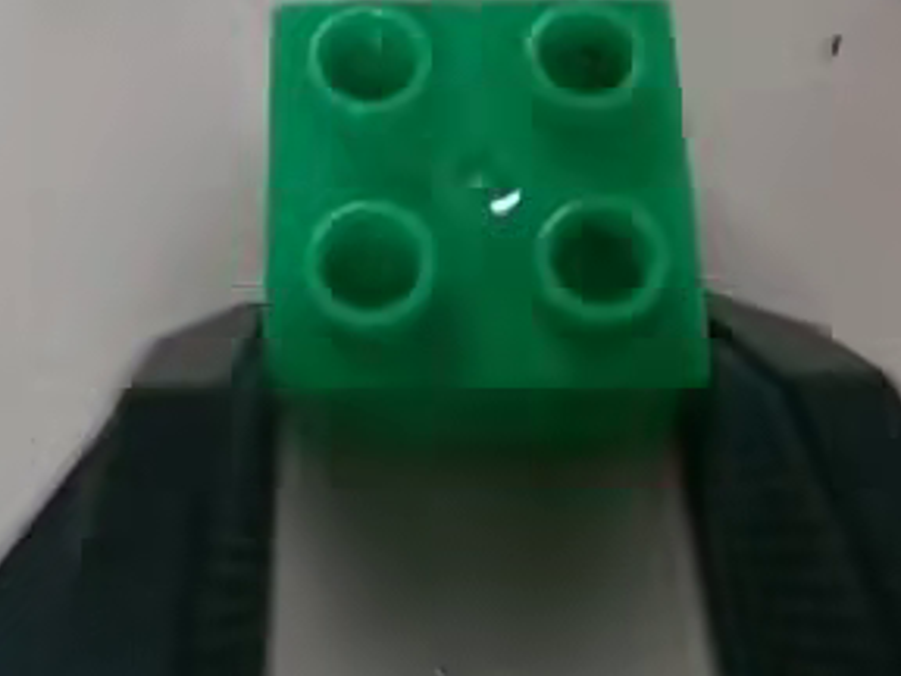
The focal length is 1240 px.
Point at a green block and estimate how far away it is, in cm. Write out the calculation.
Position in the image: (486, 195)
Endpoints: (264, 220), (696, 220)
Size in pixels = 696 - 264 = 432 px
Actual size ≈ 3.0 cm
Depth = focal length × actual size / size in pixels = 1240 × 3.0 / 432 = 8.6 cm
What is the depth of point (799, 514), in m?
0.070
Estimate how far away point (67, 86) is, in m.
0.122
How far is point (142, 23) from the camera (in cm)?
12.4
